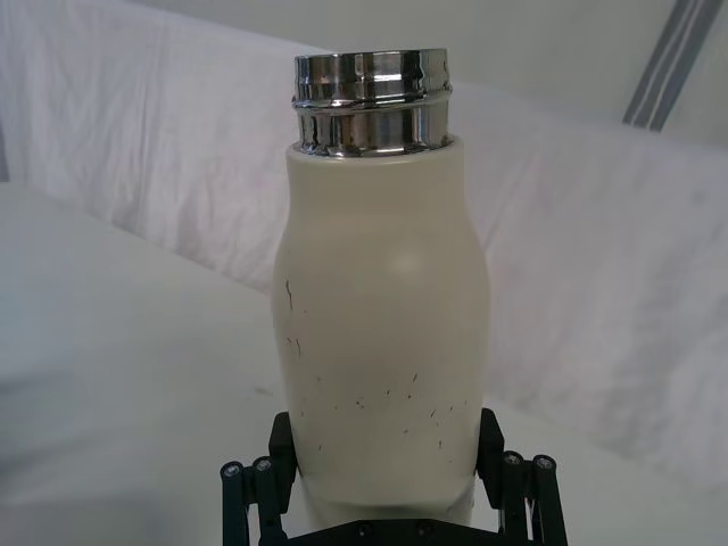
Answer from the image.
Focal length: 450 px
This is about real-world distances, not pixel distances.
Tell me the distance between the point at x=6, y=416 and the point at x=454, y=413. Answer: 33.8 centimetres
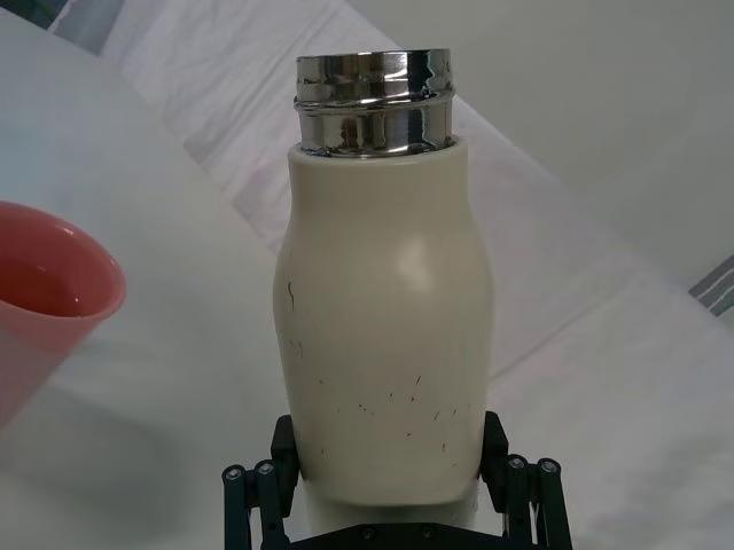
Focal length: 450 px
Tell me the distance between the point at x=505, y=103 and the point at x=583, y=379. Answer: 47.2 centimetres
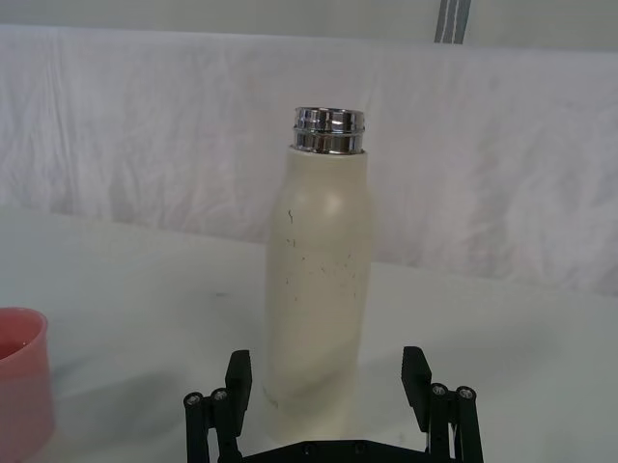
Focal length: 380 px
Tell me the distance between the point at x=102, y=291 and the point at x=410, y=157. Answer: 44.8 centimetres
